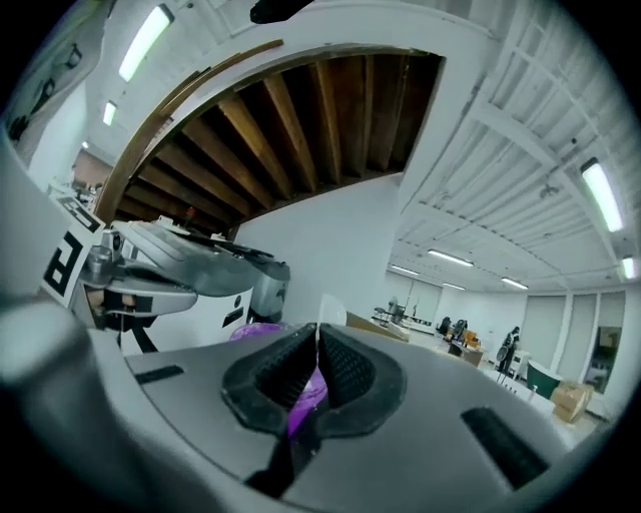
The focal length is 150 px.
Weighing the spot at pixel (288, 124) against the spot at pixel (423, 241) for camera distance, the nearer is the spot at pixel (288, 124).
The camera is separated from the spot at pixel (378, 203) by one hundred fifty-four centimetres.
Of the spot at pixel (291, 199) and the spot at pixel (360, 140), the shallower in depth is the spot at pixel (360, 140).
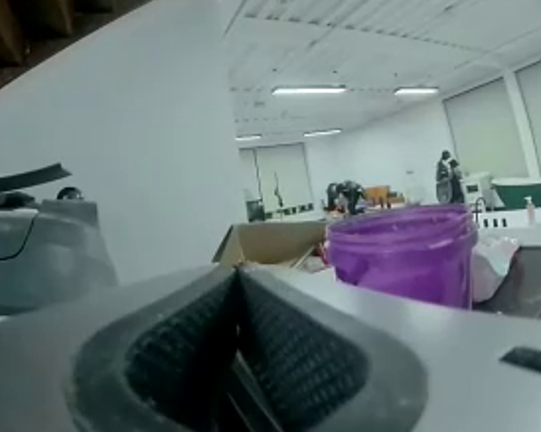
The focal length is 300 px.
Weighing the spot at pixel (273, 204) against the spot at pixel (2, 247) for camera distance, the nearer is the spot at pixel (2, 247).
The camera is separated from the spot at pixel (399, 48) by three hundred twenty-five centimetres.
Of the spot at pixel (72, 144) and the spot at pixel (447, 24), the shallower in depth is the spot at pixel (72, 144).
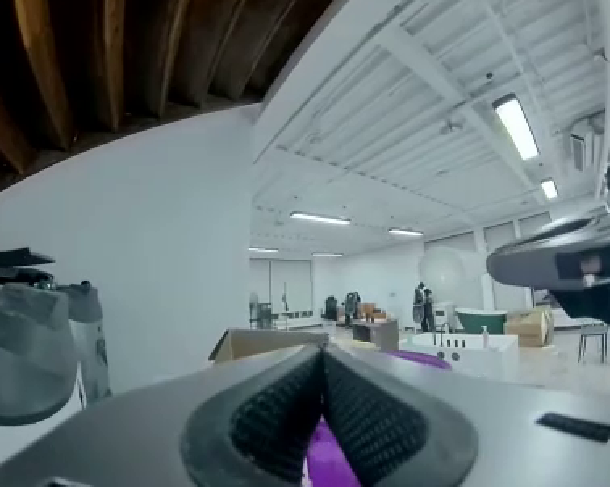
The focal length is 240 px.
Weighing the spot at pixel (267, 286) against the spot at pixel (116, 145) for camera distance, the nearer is the spot at pixel (116, 145).
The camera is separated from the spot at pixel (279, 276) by five hundred twenty-five centimetres.
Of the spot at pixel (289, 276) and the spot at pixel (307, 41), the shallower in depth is the spot at pixel (307, 41).
